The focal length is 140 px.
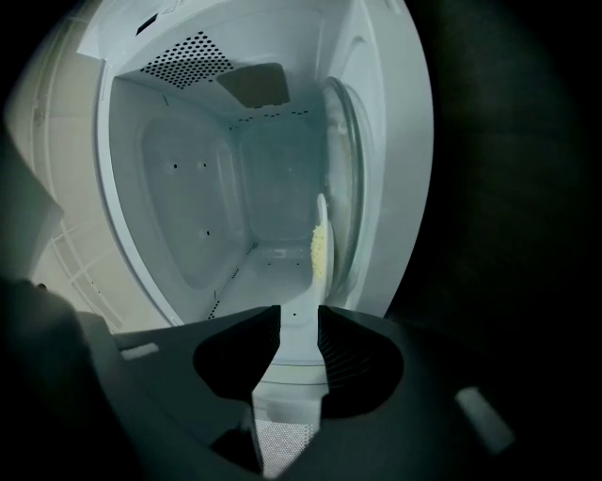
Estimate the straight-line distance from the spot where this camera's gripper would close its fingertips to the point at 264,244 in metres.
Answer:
0.255

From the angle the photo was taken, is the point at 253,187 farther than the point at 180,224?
Yes

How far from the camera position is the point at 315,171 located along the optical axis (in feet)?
0.899

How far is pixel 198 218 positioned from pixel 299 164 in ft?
0.692

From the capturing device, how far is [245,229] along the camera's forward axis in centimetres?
32.5

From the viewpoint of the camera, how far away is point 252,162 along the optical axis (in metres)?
0.273

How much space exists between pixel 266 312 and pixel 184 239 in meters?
0.167

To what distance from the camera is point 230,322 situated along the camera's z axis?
6.2cm

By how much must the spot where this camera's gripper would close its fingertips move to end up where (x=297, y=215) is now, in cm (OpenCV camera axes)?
(0.7, -10.5, 21.6)

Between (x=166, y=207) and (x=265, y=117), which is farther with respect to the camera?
(x=265, y=117)

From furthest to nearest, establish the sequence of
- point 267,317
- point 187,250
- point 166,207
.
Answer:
point 187,250 > point 166,207 > point 267,317

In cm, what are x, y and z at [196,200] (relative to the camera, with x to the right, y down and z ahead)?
(-15.4, -5.8, 18.7)

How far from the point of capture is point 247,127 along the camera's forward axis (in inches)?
9.20

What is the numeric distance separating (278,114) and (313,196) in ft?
0.579

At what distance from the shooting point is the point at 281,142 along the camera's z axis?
252 mm

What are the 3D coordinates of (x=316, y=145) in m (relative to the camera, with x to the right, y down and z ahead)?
(0.037, -0.184, 0.250)

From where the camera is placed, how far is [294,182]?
28.8cm

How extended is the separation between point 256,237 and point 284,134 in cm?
24.1

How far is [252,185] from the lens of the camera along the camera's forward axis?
0.295m

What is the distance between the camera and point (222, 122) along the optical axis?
0.200 metres

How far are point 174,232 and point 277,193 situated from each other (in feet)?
0.687

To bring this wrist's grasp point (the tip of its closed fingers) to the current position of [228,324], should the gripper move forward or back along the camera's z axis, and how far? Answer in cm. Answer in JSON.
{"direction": "back", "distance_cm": 4.7}

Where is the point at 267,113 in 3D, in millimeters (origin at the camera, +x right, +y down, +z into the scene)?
(-52, -217, 197)

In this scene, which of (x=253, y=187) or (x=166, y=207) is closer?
(x=166, y=207)

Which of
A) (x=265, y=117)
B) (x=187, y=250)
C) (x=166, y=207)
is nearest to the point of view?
(x=166, y=207)
